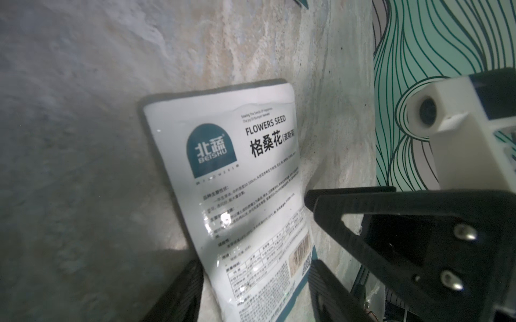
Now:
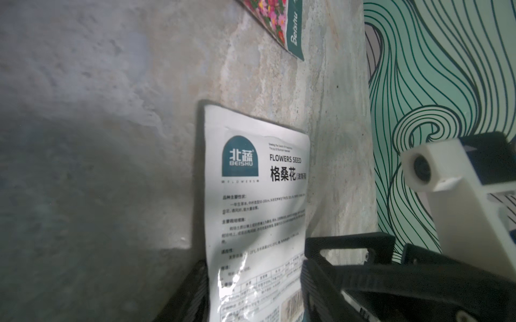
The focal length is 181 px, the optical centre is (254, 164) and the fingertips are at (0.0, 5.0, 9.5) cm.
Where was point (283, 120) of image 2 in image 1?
[286, 70]
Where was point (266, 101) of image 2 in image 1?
[269, 45]
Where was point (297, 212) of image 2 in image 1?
[289, 175]
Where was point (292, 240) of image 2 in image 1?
[288, 202]
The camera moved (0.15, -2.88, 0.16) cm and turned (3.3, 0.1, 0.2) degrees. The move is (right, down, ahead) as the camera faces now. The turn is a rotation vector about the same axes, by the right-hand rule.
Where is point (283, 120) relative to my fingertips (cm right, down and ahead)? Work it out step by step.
Match in image 1: (286, 70)
Lens distortion: small
Corrected for the turn = (286, 70) rotated by (-3.3, -0.1, -0.2) degrees = (284, 83)
Shift in y = 83 - 120 = -37 px
Pixels from centre = 83 - 164 = -81 px
Depth = (focal length · move down - pixels from centre · move ahead) / shift = (181 · (-2.88) - (-81) · 0.16) / (-37) = (-521.28 - (-12.96)) / (-37) = -508.32 / (-37) = 13.7 cm
Right of the camera ≈ 2.2 cm
Down from the camera ≈ -3.1 cm
From the fingertips = (right, down, depth) - fingertips = (2.2, -3.1, 13.7) - (0.0, 5.0, 9.5) = (2.2, -8.1, 4.2) cm
Would closing now pinch that exact spot? no
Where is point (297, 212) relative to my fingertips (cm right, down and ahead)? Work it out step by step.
Match in image 1: (289, 175)
Lens distortion: small, but non-square pixels can throw off triangulation
Estimated depth ≈ 15.4 cm
Right of the camera ≈ 3.6 cm
Down from the camera ≈ 3.9 cm
From the fingertips = (right, down, depth) - fingertips = (3.6, 3.9, 15.4) - (0.0, 5.0, 9.5) = (3.6, -1.1, 5.9) cm
Would closing now pinch that exact spot? no
